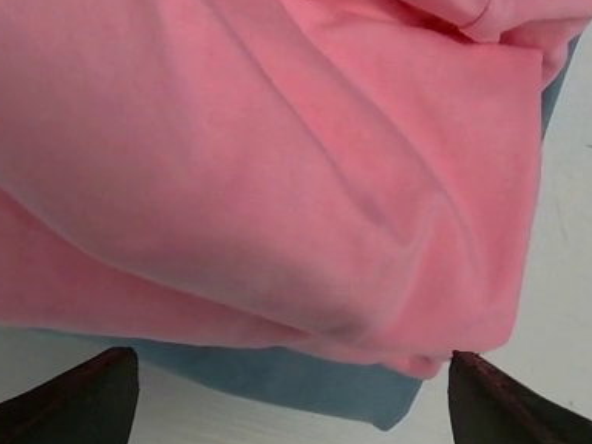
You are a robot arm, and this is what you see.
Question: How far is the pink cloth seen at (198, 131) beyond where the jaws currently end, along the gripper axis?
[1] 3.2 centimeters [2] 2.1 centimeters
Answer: [1]

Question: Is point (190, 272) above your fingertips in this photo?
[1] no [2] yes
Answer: [2]

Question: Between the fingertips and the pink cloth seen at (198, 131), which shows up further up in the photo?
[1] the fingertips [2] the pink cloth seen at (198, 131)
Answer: [2]

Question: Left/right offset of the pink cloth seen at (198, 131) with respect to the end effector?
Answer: left by 2.0 centimeters

